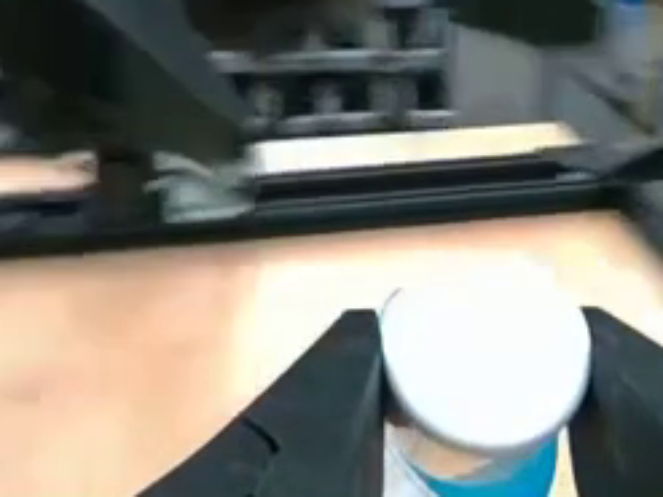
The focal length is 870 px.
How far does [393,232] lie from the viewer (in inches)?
25.24

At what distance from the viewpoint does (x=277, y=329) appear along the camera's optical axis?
1.767ft

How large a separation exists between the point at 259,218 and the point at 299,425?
563mm

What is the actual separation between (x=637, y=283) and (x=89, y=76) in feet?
1.537

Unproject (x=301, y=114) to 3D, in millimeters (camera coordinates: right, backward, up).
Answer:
(-75, -2294, 357)

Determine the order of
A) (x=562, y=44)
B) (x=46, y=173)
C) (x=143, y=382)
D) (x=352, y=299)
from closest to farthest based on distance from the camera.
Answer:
(x=562, y=44), (x=143, y=382), (x=352, y=299), (x=46, y=173)

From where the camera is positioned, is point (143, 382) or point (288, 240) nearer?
point (143, 382)

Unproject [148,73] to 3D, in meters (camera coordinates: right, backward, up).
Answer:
(-0.032, -0.154, 0.031)

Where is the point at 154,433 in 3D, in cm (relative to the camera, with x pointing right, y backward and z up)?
(-9.0, -45.7, -9.4)

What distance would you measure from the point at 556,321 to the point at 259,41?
15.9cm

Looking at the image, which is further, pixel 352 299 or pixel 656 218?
pixel 656 218

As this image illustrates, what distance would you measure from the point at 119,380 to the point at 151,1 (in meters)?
0.370

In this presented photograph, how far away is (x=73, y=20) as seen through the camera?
165mm

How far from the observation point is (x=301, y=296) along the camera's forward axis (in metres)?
0.568

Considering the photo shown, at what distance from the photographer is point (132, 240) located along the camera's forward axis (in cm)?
62.9

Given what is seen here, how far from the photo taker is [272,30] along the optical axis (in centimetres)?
23.1

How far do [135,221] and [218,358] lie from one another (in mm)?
161

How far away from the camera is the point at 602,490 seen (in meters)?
0.088

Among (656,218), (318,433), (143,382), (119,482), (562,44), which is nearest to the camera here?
(318,433)

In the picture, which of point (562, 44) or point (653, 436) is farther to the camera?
point (562, 44)

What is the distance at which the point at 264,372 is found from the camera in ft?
1.644

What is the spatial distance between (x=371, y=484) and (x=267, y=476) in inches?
0.72

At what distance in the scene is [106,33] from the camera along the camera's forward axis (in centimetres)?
16.1
